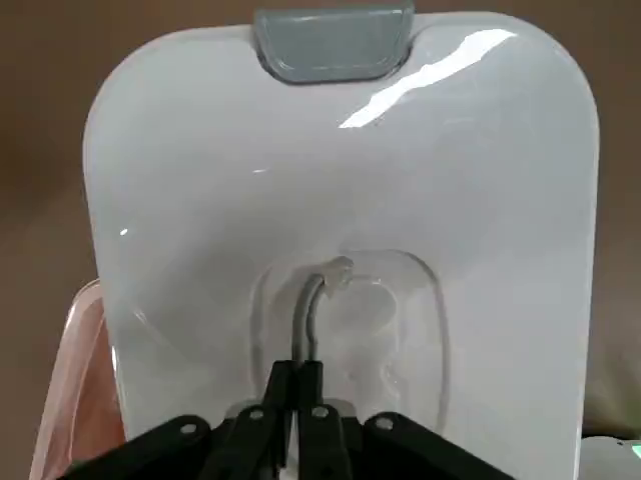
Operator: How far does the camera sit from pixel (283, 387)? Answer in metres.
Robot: Approximately 0.129m
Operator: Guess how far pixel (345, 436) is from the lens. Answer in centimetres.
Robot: Approximately 10.1cm
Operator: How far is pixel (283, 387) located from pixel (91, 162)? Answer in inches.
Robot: Approximately 4.6in
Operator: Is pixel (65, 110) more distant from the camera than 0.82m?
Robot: Nope
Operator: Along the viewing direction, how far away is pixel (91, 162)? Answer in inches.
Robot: Approximately 6.1in
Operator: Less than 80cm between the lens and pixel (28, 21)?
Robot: Yep
